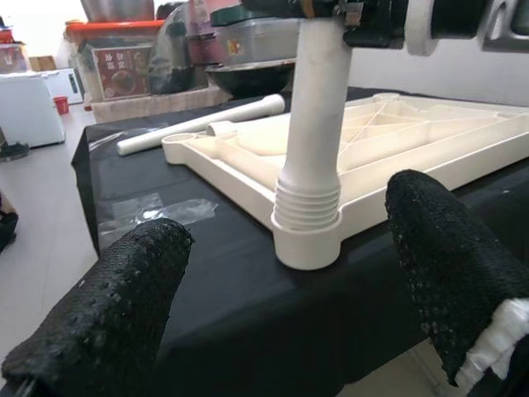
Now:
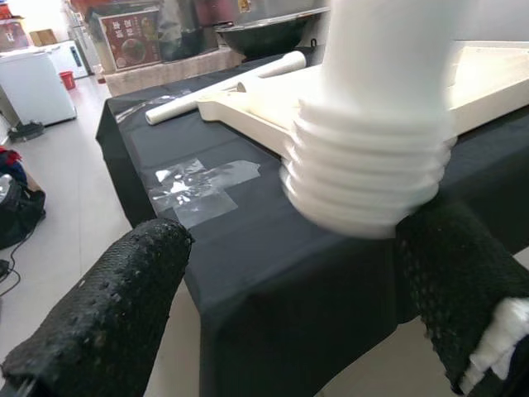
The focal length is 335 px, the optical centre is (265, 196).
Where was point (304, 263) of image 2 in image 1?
[237, 313]
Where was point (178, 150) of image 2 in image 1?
[140, 184]
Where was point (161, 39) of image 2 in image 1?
[151, 73]
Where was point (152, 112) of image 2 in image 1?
[124, 142]
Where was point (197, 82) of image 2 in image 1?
[178, 116]
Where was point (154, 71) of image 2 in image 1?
[142, 103]
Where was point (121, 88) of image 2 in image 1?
[106, 116]
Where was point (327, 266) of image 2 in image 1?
[261, 318]
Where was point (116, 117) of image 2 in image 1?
[90, 144]
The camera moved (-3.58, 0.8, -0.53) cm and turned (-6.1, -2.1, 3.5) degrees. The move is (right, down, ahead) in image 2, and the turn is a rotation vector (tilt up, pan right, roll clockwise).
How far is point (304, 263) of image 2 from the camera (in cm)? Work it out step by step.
Same point in image 1: (237, 313)
Lens distortion: small
Without the rotation = (237, 313) rotated by (6.1, 2.1, -3.5) degrees = (256, 275)
Disparity in x = 256 - 304 = -48 px
Pixels from centre = 256 - 265 = -9 px
Depth = (focal length * move right - pixels from centre * move ahead) / disparity = (335 * (-3.58) - (-9) * (-0.53)) / (-48) = (-1199.3 - 4.77) / (-48) = -1204.07 / (-48) = 25.1 cm
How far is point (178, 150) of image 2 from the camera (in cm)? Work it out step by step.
Same point in image 1: (140, 184)
Lens distortion: small
Without the rotation = (140, 184) rotated by (6.1, 2.1, -3.5) degrees = (151, 156)
Disparity in x = 151 - 178 = -27 px
Pixels from centre = 151 - 265 = -114 px
Depth = (focal length * move right - pixels from centre * move ahead) / disparity = (335 * (-3.58) - (-114) * (-0.53)) / (-27) = (-1199.3 - 60.42) / (-27) = -1259.72 / (-27) = 46.7 cm
